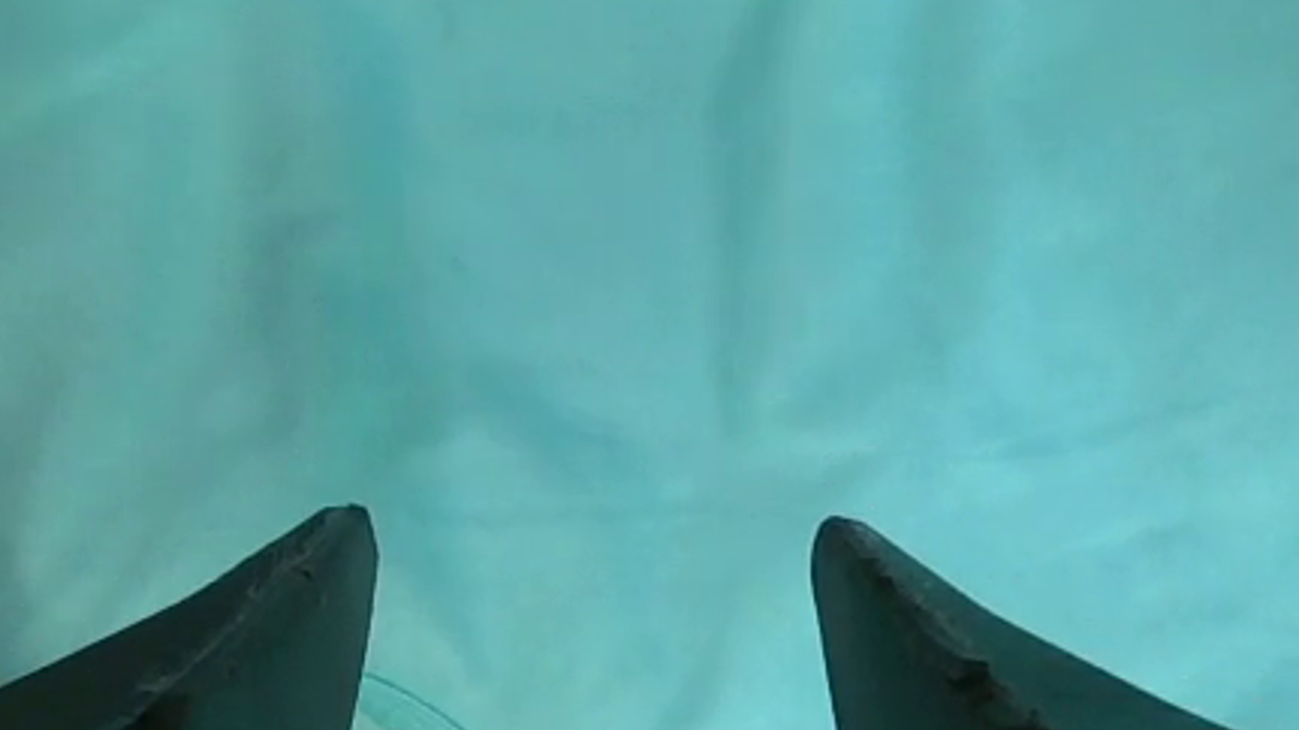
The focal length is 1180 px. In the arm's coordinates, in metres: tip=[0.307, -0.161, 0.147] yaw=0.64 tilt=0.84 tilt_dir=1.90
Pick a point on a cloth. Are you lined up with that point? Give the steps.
Cloth: at (968, 110)
Where the gripper would land, going straight down: (411, 434)
Offset right in the image ≈ 0.153 m
Offset up in the image ≈ 0.086 m
Image right, in the arm's axes = (cos(yaw), sin(yaw)) = (cos(0.64), sin(0.64)) = (0.802, 0.597)
Image up, in the arm's axes = (-sin(yaw), cos(yaw)) = (-0.597, 0.802)
Move = offset right × image right + offset up × image up = 0.153 × (0.802, 0.597) + 0.086 × (-0.597, 0.802) = (0.071, 0.160) m
Goal = tip + move = (0.307, -0.161) + (0.071, 0.160) = (0.378, -0.001) m
Distance to move = √(0.071² + 0.160²) = 0.175 m
Lined up (within 0.02 m)? 0.175 ≥ 0.02, so no
